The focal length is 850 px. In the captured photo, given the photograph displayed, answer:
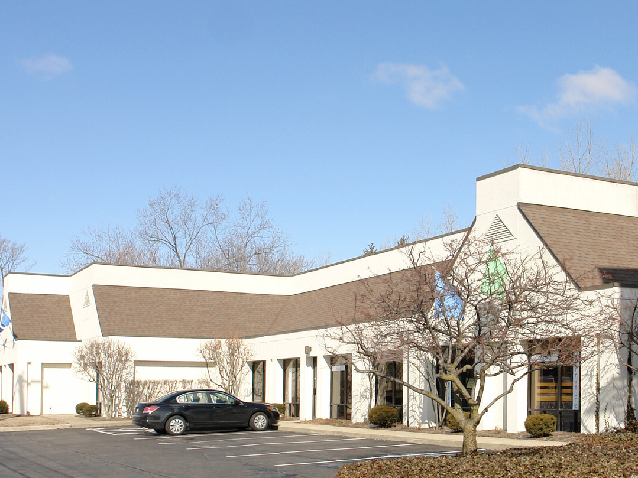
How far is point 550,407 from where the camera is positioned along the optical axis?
22.7 metres

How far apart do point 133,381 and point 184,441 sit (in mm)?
15889

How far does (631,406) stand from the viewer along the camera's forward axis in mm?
20321

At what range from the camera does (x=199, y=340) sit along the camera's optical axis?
42541mm

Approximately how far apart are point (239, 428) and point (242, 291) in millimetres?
18795

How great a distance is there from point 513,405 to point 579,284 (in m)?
4.41

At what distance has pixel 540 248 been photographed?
901 inches

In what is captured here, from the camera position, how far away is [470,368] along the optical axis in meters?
14.8

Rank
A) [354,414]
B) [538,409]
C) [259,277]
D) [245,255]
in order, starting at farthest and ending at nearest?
[245,255], [259,277], [354,414], [538,409]

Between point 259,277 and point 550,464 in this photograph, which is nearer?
point 550,464

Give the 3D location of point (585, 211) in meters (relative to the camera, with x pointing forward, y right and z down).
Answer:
(25.21, 8.13, -0.86)

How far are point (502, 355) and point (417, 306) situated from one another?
172cm

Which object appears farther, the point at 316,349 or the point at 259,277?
the point at 259,277

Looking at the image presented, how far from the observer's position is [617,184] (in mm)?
26063

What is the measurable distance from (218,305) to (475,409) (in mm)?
31208

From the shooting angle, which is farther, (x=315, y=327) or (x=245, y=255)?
(x=245, y=255)

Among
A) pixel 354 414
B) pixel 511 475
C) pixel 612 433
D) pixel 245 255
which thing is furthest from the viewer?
pixel 245 255

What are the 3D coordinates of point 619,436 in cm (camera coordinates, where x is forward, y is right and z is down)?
(1856, 683, 451)

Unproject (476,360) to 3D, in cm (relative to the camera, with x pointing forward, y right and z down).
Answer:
(1466, 277, 214)

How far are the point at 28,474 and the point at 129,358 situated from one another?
23.0 metres

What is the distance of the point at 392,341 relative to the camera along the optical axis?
53.8 ft

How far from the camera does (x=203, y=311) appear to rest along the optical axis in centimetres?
4458

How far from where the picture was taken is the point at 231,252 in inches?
2633
